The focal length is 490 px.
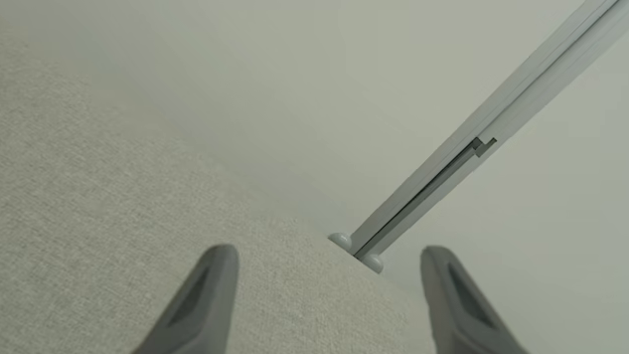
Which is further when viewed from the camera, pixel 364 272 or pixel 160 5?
pixel 160 5

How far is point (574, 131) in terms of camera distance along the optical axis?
68.1 centimetres

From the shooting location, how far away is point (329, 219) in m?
0.773

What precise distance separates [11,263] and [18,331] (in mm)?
38

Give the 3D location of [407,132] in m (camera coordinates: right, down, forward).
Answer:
(0.134, -0.062, 0.701)

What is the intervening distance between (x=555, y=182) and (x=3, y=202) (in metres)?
0.697

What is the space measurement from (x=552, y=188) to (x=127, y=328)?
66.3cm

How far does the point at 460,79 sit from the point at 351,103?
0.501ft

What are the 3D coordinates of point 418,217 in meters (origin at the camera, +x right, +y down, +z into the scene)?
(0.166, 0.066, 0.764)

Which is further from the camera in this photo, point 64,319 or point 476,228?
point 476,228

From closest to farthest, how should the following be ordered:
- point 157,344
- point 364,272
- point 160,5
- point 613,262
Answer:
point 157,344 → point 364,272 → point 160,5 → point 613,262

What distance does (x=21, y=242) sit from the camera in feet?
0.794

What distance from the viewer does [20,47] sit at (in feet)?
1.272

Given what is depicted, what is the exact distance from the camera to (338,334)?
34.3 cm

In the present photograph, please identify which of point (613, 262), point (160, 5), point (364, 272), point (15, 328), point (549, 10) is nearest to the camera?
point (15, 328)

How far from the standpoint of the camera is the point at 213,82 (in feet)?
2.312

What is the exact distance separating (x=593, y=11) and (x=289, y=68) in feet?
1.318

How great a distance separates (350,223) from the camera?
0.773 m

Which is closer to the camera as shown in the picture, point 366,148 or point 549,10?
point 549,10

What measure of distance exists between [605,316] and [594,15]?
0.508 meters

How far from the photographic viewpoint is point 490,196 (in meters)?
0.736

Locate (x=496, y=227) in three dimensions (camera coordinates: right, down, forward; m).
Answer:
(0.290, 0.081, 0.755)

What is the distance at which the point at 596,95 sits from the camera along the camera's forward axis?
659 mm
